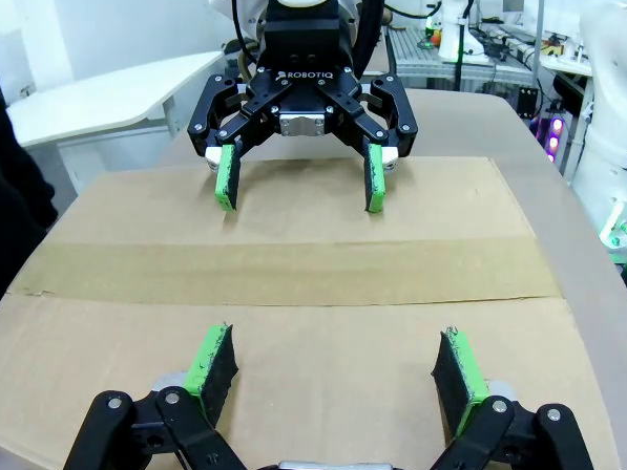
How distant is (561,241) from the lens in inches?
13.47

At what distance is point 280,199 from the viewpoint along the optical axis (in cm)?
25.3

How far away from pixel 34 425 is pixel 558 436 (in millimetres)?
199

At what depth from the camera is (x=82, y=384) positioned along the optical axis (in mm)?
143

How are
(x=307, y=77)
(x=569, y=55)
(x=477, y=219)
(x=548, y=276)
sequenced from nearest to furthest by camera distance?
(x=548, y=276), (x=477, y=219), (x=307, y=77), (x=569, y=55)

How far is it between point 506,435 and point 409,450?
0.042 metres

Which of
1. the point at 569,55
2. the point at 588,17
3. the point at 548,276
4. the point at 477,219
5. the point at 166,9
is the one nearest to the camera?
the point at 548,276

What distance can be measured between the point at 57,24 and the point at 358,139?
5.795ft

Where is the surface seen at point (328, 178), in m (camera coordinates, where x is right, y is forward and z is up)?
(0.010, 0.269, 0.040)

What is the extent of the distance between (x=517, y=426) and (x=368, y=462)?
54mm

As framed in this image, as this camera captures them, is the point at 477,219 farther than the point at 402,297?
Yes

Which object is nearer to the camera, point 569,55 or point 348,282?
point 348,282

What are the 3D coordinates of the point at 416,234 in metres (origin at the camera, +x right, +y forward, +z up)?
(0.057, 0.206, 0.000)

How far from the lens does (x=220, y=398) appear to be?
0.121m

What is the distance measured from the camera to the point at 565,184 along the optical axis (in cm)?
41.9

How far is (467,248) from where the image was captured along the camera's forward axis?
0.193 meters

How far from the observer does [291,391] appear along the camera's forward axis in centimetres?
14.1

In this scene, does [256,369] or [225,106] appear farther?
[225,106]

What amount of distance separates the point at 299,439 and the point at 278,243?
4.39 inches

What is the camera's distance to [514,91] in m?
1.362

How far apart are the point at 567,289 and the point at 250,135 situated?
30.4 centimetres

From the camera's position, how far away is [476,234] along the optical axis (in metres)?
0.201

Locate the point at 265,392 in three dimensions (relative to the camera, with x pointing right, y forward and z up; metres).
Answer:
(-0.019, 0.141, -0.062)
